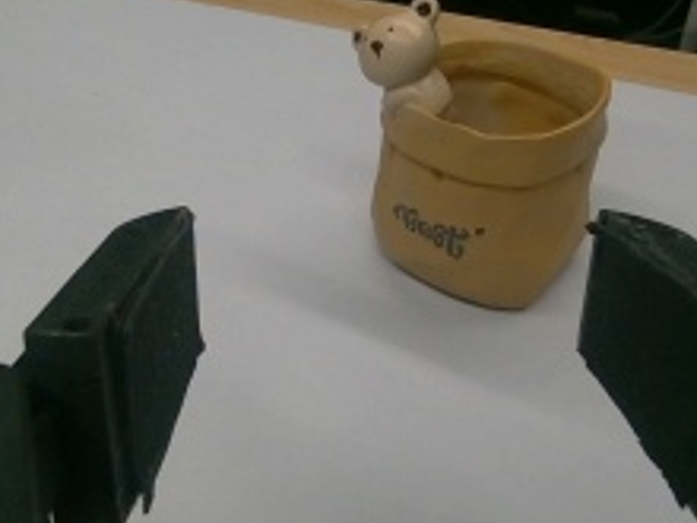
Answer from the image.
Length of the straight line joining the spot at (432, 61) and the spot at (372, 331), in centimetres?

Around 10.0 cm.

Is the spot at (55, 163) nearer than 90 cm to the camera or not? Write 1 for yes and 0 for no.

1

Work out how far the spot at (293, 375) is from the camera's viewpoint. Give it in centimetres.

Around 24.8 cm.

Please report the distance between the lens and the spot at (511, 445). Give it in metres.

Around 0.220 m.

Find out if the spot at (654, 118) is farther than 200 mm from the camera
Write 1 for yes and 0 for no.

1

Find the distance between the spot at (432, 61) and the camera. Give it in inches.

Around 9.0 in.

